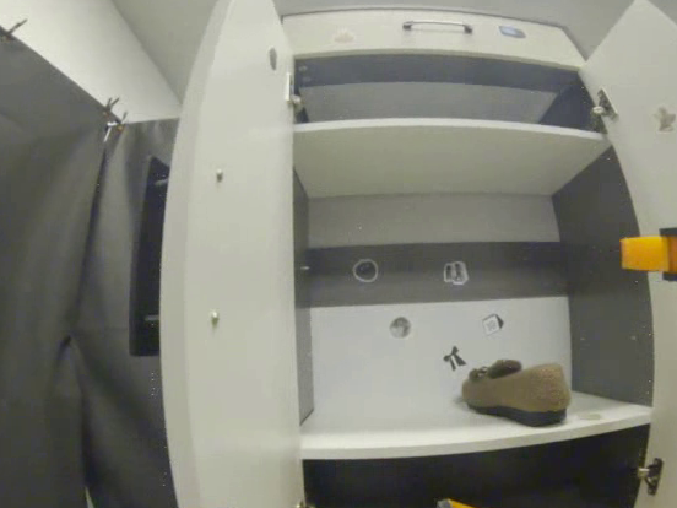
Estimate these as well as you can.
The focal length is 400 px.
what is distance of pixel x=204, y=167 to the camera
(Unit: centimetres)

Around 23.7cm

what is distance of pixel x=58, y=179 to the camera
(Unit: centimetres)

Around 101.8cm

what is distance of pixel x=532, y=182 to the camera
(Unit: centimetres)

Around 68.2cm

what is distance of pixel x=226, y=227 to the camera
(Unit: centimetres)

Around 26.8cm

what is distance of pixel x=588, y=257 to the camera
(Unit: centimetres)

Around 59.9cm

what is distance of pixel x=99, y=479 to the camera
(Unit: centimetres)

Around 88.3cm

